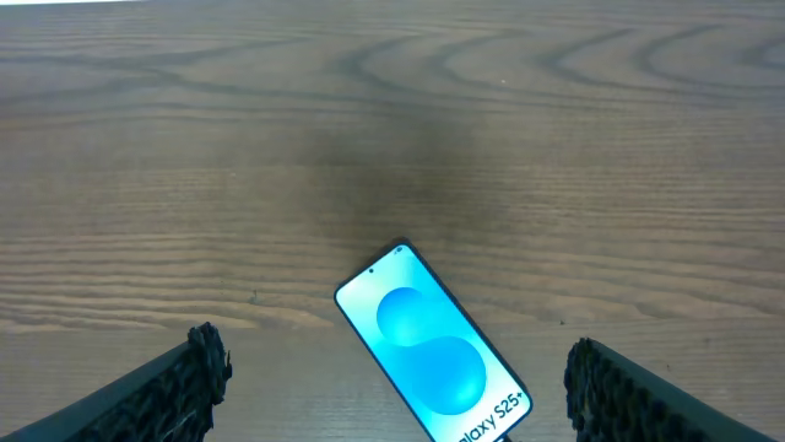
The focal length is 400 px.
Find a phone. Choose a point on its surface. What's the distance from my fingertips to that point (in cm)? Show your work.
Where the fingertips would meet: at (391, 362), depth ≈ 9.5 cm
Phone: at (456, 382), depth ≈ 28.9 cm
Forward = object depth - fingertip depth = 28.9 - 9.5 = 19.4 cm
Right of the fingertips ≈ 4.5 cm
Down from the fingertips ≈ 8.3 cm
Straight-line distance = √(forward² + right² + down²) = √(19.4² + 4.5² + 8.3²) = 21.6 cm
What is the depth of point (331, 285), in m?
0.325
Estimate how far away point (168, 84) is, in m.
0.398
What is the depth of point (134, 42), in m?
0.418
